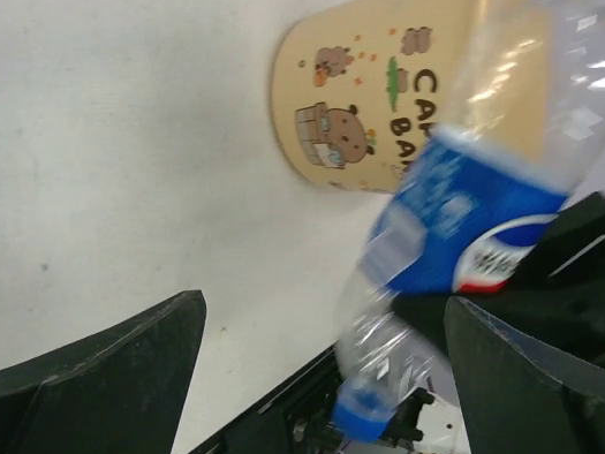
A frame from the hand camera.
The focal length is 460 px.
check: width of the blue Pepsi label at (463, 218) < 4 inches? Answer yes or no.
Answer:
Yes.
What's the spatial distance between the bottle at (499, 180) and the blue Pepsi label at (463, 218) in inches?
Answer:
0.8 inches.
